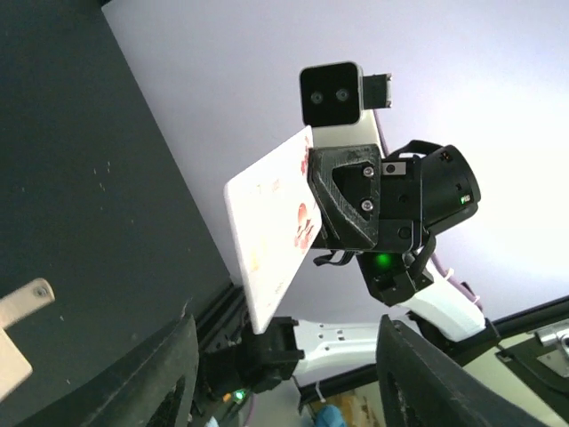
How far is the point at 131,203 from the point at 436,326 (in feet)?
1.56

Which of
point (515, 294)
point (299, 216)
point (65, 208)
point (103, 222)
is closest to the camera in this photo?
point (299, 216)

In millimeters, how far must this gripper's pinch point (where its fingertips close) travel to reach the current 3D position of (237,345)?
429

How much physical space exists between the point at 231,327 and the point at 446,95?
0.61 metres

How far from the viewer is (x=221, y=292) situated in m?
0.69

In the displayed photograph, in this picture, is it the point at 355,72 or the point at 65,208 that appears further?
the point at 65,208

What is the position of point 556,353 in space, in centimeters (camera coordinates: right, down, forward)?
(56.1, 28.3, 71.3)

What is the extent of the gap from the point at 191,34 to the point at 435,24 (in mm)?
504

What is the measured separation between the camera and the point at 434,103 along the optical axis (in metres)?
0.69

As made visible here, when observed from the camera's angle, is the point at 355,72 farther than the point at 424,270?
No

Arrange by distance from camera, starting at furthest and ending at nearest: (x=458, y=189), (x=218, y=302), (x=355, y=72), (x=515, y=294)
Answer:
(x=515, y=294), (x=218, y=302), (x=458, y=189), (x=355, y=72)

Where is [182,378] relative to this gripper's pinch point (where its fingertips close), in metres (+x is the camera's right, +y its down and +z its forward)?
(-0.026, 0.007, -0.011)

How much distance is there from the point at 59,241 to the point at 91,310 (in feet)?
0.27

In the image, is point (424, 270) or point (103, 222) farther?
point (103, 222)

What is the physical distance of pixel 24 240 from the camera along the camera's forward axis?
34.2 centimetres

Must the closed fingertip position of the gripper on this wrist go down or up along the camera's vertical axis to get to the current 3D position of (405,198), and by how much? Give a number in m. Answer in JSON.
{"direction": "up", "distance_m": 0.044}

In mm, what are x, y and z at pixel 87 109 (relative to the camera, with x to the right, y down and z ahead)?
(-299, -161, 524)

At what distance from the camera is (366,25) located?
0.69 metres

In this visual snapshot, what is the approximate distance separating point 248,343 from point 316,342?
3.64 inches

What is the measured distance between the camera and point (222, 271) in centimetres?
72.5

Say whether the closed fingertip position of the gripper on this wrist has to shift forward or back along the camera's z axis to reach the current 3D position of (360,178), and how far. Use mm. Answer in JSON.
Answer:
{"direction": "forward", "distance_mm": 116}

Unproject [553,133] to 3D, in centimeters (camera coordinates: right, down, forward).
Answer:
(51.3, -15.8, 66.1)

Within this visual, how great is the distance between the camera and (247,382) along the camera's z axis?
0.47 m

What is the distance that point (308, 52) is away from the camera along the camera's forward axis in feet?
2.37

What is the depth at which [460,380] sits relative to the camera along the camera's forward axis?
2.41 inches

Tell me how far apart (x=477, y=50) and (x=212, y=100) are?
0.55 metres

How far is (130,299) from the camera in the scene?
0.44 metres
